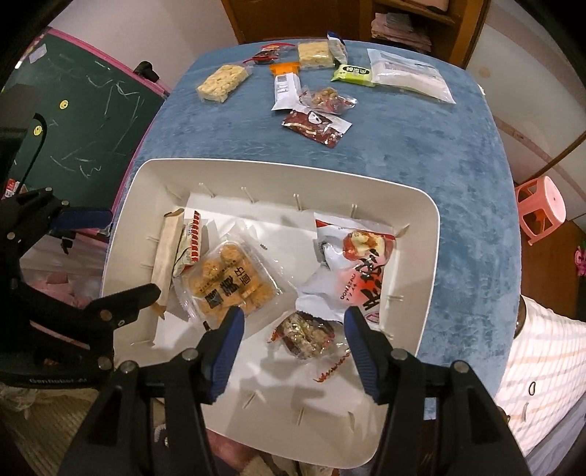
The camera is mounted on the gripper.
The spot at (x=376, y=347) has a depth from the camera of 3.1 inches.
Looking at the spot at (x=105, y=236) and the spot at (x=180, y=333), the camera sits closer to the spot at (x=180, y=333).
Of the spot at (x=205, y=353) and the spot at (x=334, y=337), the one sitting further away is the spot at (x=334, y=337).
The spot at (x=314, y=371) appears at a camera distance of 8.7 inches.
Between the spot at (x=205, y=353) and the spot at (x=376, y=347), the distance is 2.7 inches.
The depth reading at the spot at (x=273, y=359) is 9.0 inches.
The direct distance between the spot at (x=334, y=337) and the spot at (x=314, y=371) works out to 2.2 inches.
